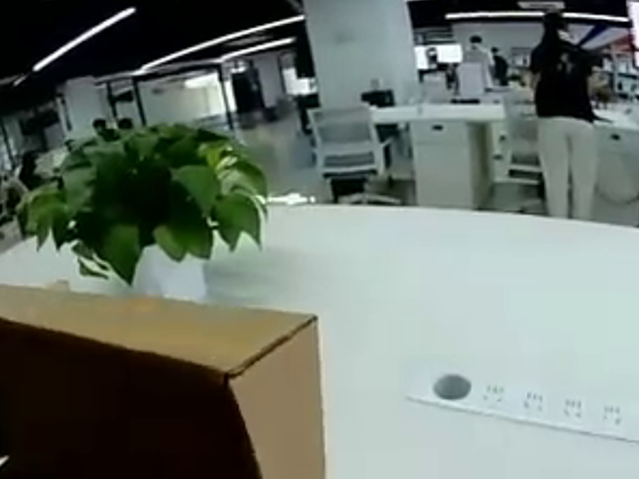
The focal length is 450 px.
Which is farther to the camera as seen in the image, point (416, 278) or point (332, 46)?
point (332, 46)

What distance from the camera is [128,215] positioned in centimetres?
56.3

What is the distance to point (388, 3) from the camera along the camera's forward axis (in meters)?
4.99

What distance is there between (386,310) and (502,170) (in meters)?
2.76

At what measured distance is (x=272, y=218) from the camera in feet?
3.65

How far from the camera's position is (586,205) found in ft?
8.06

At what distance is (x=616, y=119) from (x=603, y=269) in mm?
2663

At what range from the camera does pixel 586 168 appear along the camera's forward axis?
2384mm

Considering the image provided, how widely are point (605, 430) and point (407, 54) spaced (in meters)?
5.63

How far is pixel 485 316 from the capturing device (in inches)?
21.75

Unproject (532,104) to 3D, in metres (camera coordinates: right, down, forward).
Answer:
(1.353, -0.909, 2.613)

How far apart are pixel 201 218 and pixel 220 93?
5.64m

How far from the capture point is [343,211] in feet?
3.54

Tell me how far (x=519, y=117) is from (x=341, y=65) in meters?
3.06

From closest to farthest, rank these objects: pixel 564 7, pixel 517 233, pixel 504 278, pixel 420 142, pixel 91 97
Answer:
pixel 504 278 < pixel 517 233 < pixel 420 142 < pixel 564 7 < pixel 91 97

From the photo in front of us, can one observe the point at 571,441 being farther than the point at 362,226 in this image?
No

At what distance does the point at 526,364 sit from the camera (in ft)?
1.48

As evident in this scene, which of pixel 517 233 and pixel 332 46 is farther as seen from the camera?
pixel 332 46

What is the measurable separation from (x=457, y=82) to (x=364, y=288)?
4970mm

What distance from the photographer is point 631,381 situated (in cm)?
38.7

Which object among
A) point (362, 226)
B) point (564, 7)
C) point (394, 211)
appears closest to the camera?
point (362, 226)

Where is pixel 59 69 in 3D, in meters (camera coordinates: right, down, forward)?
(-3.527, -2.554, 5.348)

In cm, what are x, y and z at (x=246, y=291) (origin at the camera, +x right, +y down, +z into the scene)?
(-11.7, 8.2, 72.3)
